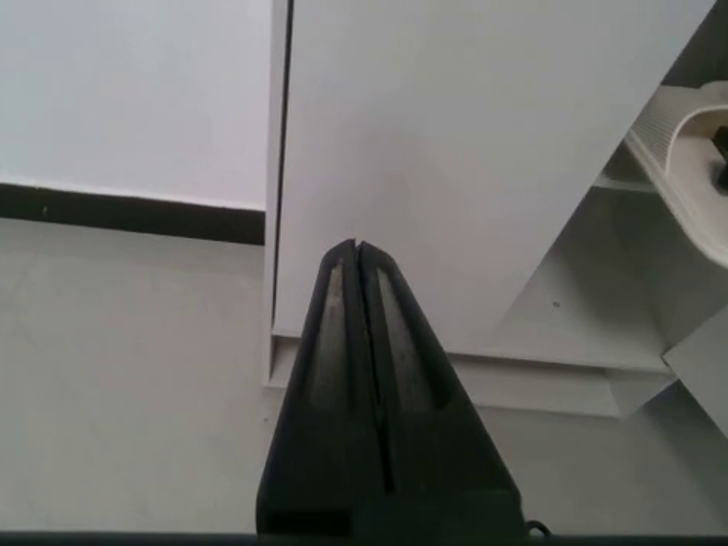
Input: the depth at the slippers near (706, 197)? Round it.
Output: 43 centimetres
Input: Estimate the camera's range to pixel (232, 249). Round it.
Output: 83 centimetres
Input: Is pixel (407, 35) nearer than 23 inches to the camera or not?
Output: Yes
